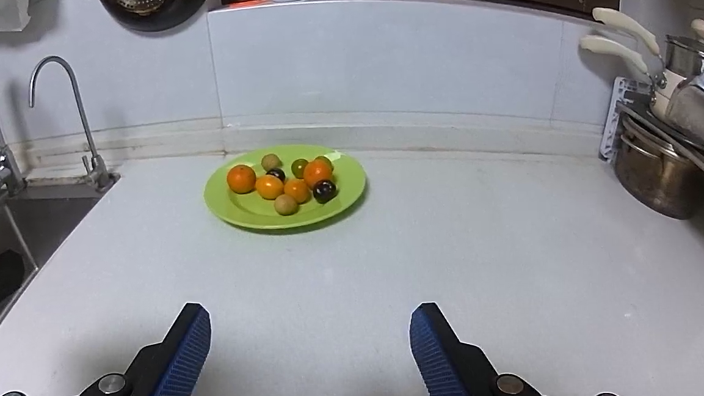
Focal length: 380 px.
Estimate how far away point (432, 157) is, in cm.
58.0
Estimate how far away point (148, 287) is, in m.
0.370
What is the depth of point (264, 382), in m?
0.274
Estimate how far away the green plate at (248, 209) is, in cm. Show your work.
Real span ≈ 21.5 cm
Edges: (205, 187), (364, 187)
Apparent span = 364 - 205 = 159 px
Distance from the camera = focal length × real span / apparent span = 380 × 21.5 / 159 = 51.4 cm
